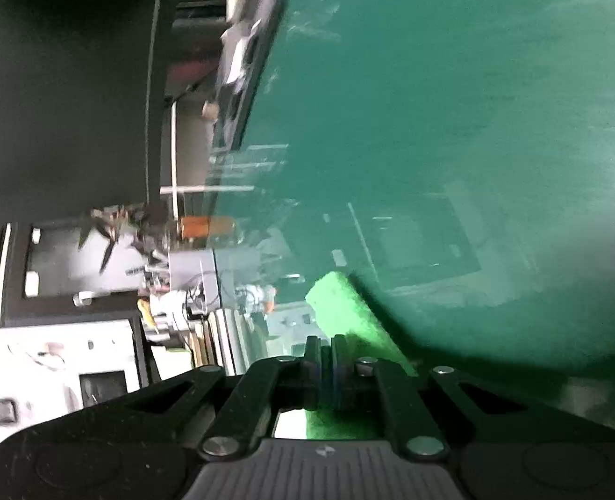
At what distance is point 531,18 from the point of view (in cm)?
8.2

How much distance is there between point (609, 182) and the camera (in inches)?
2.76

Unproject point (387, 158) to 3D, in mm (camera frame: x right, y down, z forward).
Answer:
(40, -47, 169)

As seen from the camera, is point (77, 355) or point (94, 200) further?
point (77, 355)

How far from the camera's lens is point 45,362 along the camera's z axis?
3.486ft

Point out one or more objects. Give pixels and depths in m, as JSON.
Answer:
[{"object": "green cloth", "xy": [345, 305], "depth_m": 0.160}]

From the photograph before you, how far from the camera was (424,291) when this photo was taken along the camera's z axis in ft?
0.49

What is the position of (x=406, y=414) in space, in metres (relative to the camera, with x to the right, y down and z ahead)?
(0.020, 0.034, 0.064)

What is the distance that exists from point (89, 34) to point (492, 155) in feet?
1.31

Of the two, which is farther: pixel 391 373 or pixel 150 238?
pixel 150 238

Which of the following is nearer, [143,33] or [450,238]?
[450,238]

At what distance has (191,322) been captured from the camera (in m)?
0.69

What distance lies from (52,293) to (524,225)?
1553 millimetres

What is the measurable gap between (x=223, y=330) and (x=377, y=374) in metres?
0.56

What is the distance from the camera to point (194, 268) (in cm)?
66.1

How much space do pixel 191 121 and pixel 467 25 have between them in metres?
2.19

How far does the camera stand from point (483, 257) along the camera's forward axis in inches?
4.66

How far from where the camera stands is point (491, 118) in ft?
0.35
